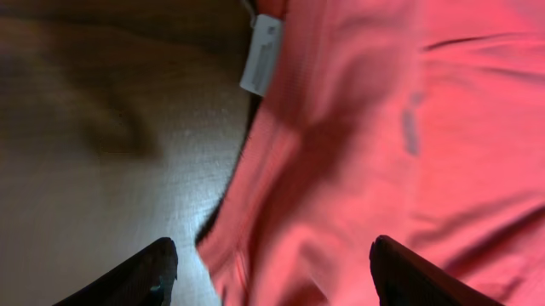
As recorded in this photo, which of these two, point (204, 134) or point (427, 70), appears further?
point (427, 70)

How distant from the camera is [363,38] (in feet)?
0.440

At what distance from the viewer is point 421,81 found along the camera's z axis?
0.156 m

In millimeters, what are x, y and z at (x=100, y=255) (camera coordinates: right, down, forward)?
(-81, 48, 129)

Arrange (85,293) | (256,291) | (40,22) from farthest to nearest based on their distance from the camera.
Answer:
(256,291) → (40,22) → (85,293)

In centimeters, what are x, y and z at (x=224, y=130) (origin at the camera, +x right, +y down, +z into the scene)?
(-2.4, -1.1, 13.0)

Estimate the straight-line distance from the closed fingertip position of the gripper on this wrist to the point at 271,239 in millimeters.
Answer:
54

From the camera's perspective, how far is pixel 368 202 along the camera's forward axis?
0.165 metres

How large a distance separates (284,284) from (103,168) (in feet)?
0.372

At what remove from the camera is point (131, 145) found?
0.119 m

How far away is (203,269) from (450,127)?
171 mm

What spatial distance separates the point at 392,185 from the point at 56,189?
173 millimetres

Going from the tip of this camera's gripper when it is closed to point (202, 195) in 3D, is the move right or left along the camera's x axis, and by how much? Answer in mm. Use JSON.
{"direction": "left", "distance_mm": 34}

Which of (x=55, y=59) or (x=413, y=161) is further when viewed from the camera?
(x=413, y=161)

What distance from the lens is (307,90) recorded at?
0.436 ft

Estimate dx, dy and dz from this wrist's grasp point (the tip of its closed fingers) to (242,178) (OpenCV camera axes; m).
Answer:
(-0.015, -0.021, 0.043)

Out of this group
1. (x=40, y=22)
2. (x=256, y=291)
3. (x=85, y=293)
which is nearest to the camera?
(x=85, y=293)

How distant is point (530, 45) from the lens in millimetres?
178

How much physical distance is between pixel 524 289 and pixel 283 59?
0.316m

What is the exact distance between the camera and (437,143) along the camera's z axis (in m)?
0.174

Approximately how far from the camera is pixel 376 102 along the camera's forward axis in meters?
0.148

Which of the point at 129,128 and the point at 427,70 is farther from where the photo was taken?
the point at 427,70

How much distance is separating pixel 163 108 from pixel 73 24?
0.043 metres

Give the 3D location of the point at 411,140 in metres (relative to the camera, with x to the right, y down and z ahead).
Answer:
(0.083, -0.008, 0.166)

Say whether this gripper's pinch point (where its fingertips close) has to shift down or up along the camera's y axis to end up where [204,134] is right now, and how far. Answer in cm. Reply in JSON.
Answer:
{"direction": "up", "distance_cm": 4.2}

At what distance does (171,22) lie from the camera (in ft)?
0.364
